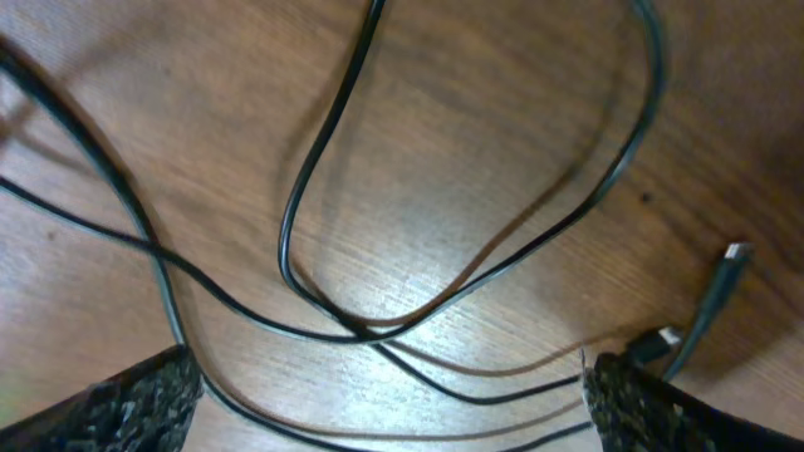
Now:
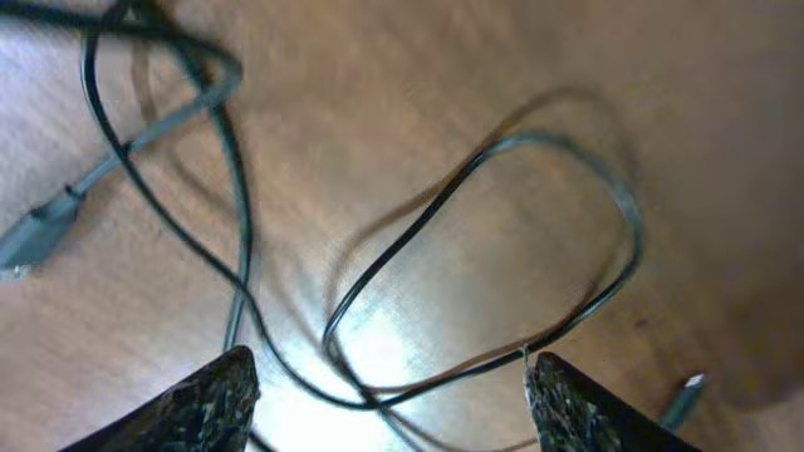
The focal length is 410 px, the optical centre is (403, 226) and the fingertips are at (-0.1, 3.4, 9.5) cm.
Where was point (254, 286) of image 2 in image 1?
[167, 236]
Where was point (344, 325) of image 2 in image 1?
[301, 247]
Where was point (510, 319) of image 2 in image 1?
[496, 204]
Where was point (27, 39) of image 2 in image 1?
out of view
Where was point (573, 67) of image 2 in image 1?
out of view
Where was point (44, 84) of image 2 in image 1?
out of view
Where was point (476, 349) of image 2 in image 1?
[471, 251]
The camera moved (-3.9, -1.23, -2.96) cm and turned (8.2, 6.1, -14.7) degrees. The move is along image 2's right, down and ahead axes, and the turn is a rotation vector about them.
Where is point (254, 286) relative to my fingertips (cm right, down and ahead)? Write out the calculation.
Same point in image 1: (167, 236)
Lens distortion: small
Corrected for the turn = (167, 236) rotated by (-8.2, -6.1, 14.7) degrees = (102, 226)
Parallax in x = 102 - 254 = -152 px
Pixels from centre = 102 - 403 = -301 px
Depth = (focal length · move right - pixels from centre · move ahead) / parallax = (410 · (-3.9) - (-301) · (-2.96)) / (-152) = (-1599 - 890.96) / (-152) = -2489.96 / (-152) = 16.4 cm
Right of the camera = (x - centre x) · depth / focal length = (254 - 403) · 16.4 / 410 = -6.0 cm
Down from the camera = (y - centre y) · depth / focal length = (286 - 226) · 16.4 / 410 = 2.4 cm
Offset = (right, down, depth) - fingertips = (-6.0, 2.4, 16.4) - (-0.1, 3.4, 9.5) = (-5.9, -1.0, 6.9) cm
Is that point where the fingertips would close? no
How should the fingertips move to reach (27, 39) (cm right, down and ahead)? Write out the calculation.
Same point in image 1: out of view, so can't triangulate
Depth by eye ≈ 12.2 cm
Right of the camera = (x - centre x) · depth / focal length = (27 - 403) · 12.2 / 410 = -11.2 cm
Down from the camera = (y - centre y) · depth / focal length = (39 - 226) · 12.2 / 410 = -5.6 cm
Offset = (right, down, depth) - fingertips = (-11.2, -5.6, 12.2) - (-0.1, 3.4, 9.5) = (-11.1, -9.0, 2.7) cm
Is that point where the fingertips would close? no
